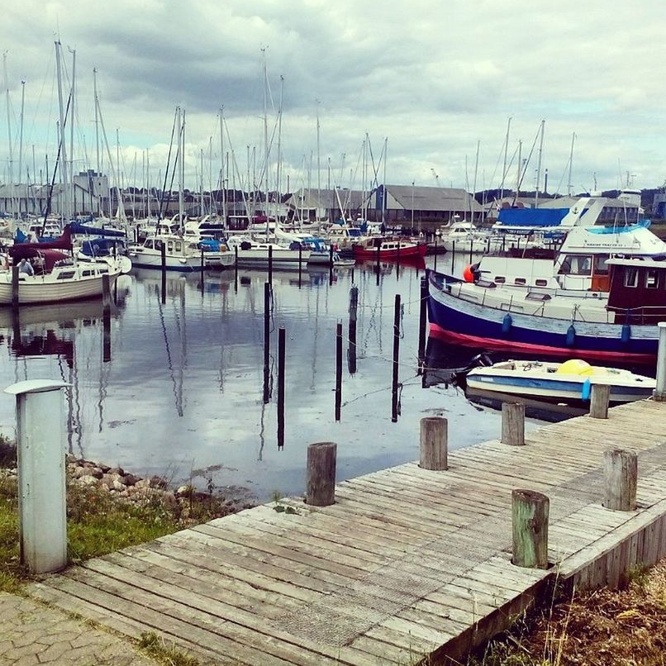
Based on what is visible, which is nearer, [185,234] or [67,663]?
[67,663]

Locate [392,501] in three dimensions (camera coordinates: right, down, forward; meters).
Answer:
(0.67, 1.91, 8.95)

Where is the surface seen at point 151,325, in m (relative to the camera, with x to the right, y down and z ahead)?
(-8.27, -0.36, 35.82)

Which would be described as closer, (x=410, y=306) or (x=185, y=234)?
(x=410, y=306)

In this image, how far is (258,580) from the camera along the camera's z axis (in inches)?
258

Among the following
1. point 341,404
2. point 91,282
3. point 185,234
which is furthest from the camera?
point 185,234

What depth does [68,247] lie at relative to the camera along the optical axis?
46213 millimetres

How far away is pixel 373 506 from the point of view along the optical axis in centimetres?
876

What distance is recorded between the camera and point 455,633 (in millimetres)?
5806

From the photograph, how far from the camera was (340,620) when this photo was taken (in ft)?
19.4

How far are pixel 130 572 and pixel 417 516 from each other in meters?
3.25

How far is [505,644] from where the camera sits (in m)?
6.23

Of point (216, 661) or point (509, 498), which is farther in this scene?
point (509, 498)

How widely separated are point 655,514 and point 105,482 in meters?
8.40

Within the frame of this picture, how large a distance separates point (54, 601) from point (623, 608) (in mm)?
4825

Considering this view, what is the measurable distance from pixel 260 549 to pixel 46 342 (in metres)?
26.0

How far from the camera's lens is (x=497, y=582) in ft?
22.0

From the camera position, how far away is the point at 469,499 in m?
9.18

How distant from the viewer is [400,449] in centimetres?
1736

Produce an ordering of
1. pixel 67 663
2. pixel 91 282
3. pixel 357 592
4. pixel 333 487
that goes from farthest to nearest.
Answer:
pixel 91 282
pixel 333 487
pixel 357 592
pixel 67 663

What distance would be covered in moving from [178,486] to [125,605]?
328 inches

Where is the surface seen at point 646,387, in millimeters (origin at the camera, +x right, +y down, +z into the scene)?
(8091, 1393, 20349)

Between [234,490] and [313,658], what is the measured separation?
9.12m
